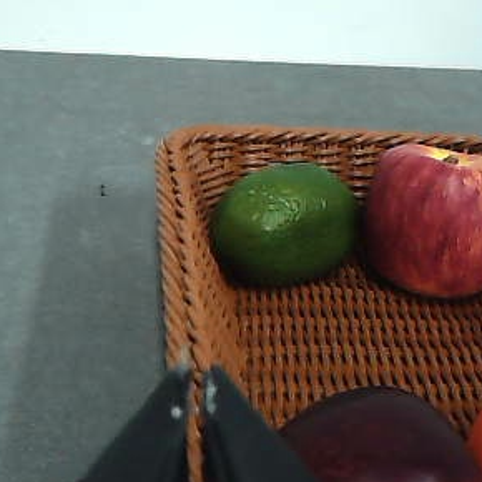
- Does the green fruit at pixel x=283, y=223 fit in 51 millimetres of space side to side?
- no
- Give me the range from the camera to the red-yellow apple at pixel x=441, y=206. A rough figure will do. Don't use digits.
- three hundred thirty-seven millimetres
